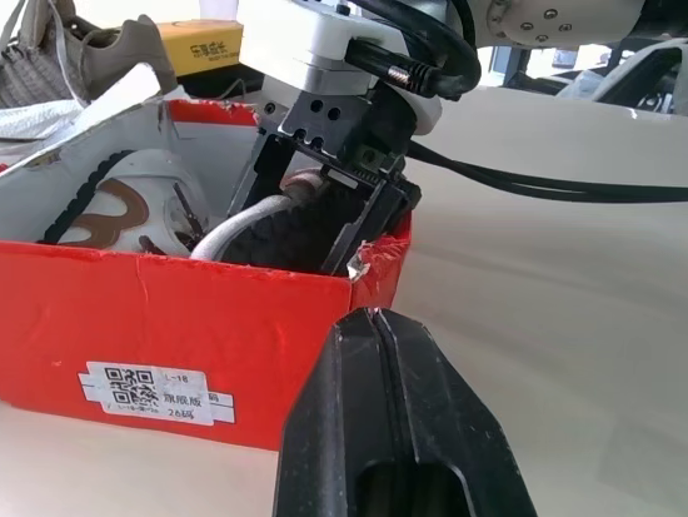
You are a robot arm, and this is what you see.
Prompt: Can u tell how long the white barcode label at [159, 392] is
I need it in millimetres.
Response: roughly 58 mm

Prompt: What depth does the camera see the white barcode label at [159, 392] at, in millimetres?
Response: roughly 178 mm

